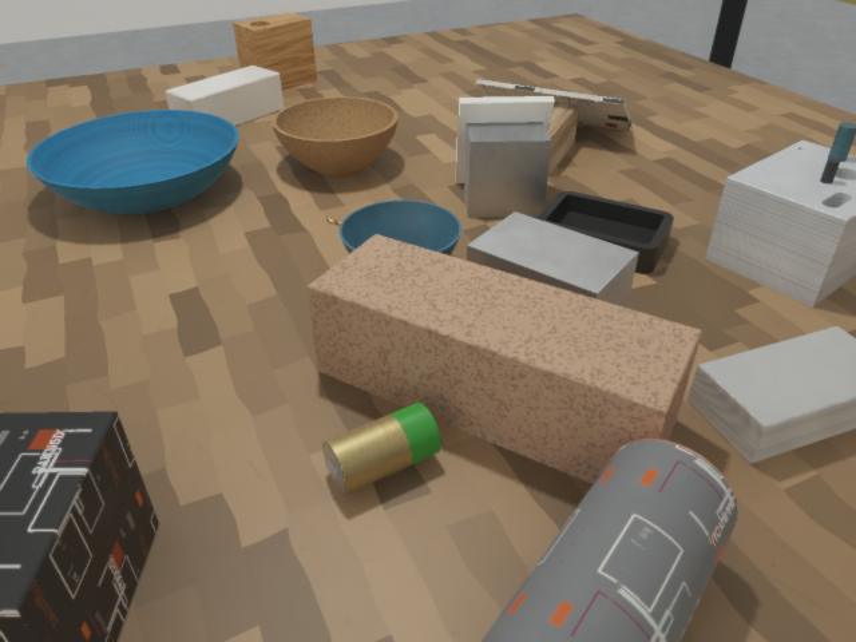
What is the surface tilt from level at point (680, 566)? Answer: approx. 42°
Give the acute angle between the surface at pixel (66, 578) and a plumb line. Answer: approx. 0°
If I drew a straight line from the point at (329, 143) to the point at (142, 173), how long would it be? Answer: approx. 177 millimeters
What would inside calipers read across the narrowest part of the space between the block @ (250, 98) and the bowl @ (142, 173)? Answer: approx. 38 millimeters
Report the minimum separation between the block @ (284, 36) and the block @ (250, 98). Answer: approx. 19 millimeters
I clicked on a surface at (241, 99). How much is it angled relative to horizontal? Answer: approx. 90°
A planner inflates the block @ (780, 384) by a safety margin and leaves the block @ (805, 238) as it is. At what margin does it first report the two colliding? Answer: approx. 56 millimeters
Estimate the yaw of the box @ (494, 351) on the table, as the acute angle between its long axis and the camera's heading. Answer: approx. 59°
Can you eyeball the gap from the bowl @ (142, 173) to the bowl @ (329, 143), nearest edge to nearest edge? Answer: approx. 28 millimeters
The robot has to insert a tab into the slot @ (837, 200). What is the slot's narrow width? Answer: approx. 10 millimeters
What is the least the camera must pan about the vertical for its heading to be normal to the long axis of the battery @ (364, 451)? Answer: approx. 31°
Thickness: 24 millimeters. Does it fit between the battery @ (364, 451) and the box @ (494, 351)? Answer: no
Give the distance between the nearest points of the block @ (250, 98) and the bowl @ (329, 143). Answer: approx. 99 millimeters
